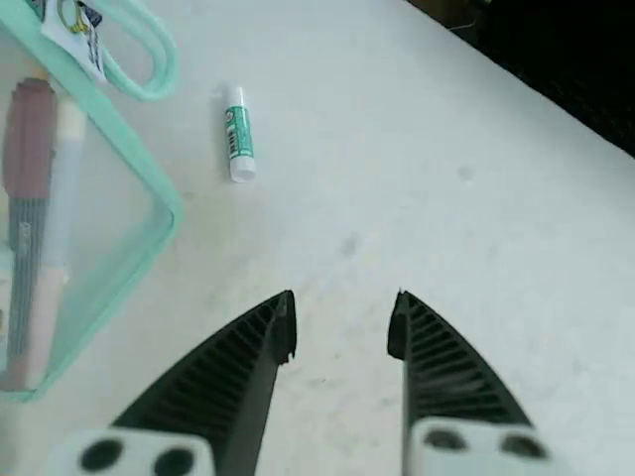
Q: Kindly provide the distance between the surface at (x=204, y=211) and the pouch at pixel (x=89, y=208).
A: 8.6 centimeters
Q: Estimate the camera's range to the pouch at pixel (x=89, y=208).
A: 34.3 centimeters
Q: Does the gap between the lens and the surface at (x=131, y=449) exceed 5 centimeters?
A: yes
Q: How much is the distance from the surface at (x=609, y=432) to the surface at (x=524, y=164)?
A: 21.8 centimeters
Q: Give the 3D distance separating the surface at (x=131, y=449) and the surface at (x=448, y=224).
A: 32.1 centimeters
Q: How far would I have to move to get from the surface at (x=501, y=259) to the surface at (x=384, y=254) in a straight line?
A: 9.3 centimeters
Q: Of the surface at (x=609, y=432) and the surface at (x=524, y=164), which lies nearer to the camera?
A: the surface at (x=609, y=432)
